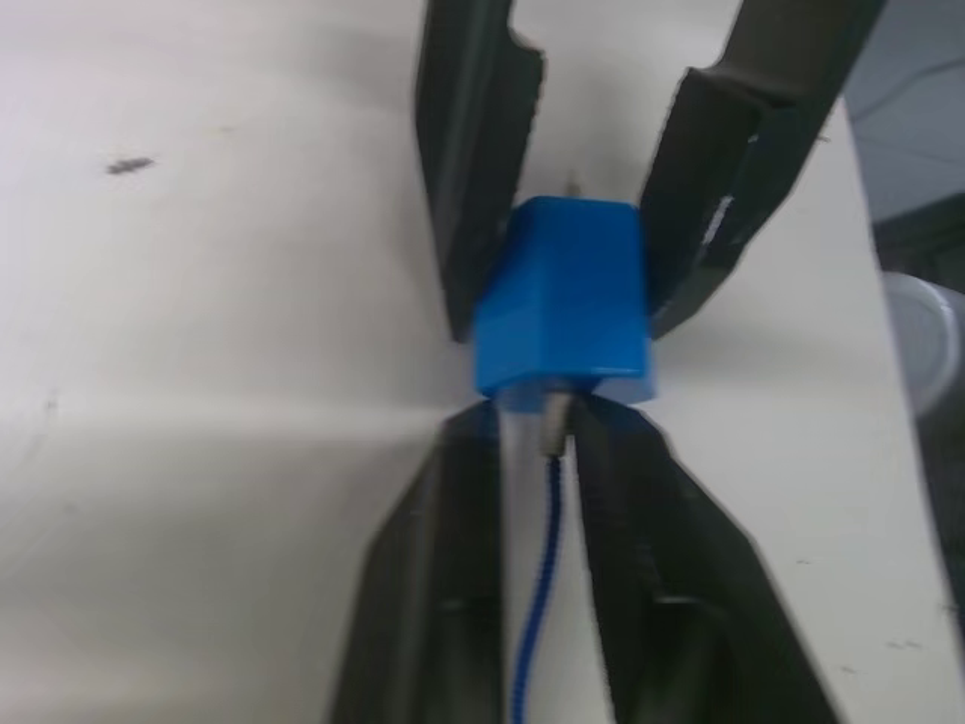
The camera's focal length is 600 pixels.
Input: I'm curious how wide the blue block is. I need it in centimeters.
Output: 2.5 cm
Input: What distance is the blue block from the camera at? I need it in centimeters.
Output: 8.5 cm
